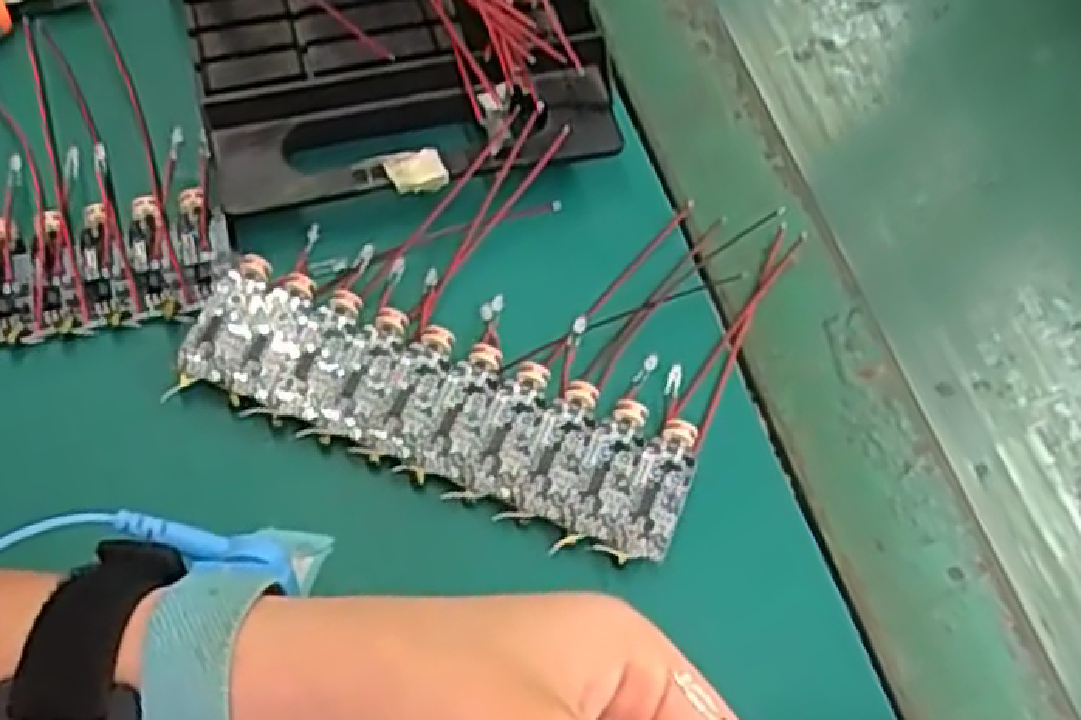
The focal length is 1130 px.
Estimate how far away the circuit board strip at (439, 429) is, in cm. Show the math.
Endpoints: (194, 318), (685, 504)
Real span ≈ 15.9 cm
Span in the image = sqrt((685 - 194)^2 + (504 - 318)^2) = 525 px
Distance = focal length * real span / span in the image = 1130 * 15.9 / 525 = 34.2 cm
